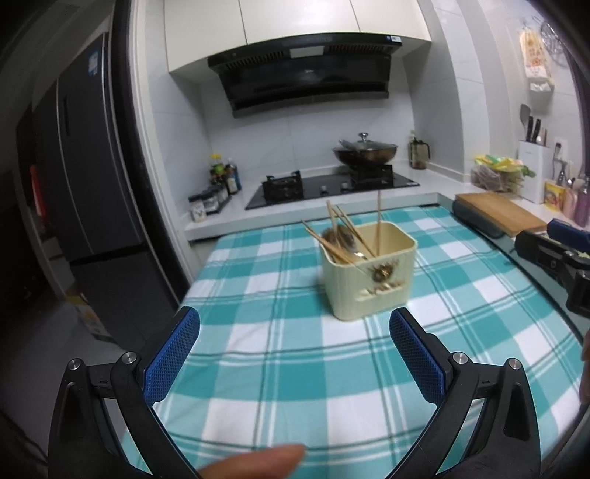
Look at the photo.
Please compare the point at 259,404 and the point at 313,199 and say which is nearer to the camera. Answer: point at 259,404
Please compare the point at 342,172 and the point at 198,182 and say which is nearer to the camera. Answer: point at 198,182
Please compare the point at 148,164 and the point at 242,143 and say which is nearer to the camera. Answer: point at 148,164
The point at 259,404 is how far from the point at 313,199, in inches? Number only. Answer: 29.9
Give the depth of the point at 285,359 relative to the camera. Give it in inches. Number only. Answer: 13.5
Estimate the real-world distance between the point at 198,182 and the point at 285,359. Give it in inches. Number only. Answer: 38.1
